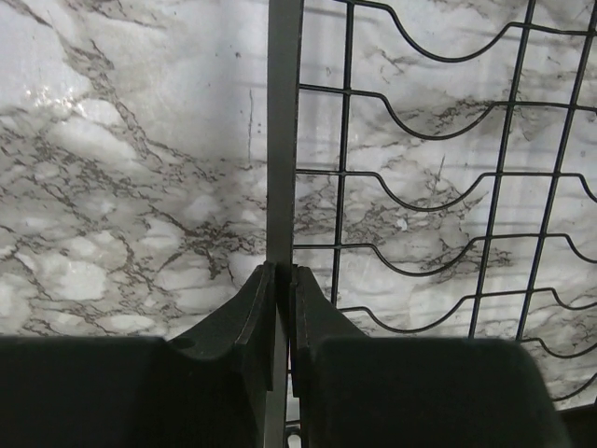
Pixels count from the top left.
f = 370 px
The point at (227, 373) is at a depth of 5 centimetres.
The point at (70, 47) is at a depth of 15 centimetres.
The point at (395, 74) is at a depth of 19 centimetres.
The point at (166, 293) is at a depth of 19 centimetres.
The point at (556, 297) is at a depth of 26 centimetres.
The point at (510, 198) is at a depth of 23 centimetres.
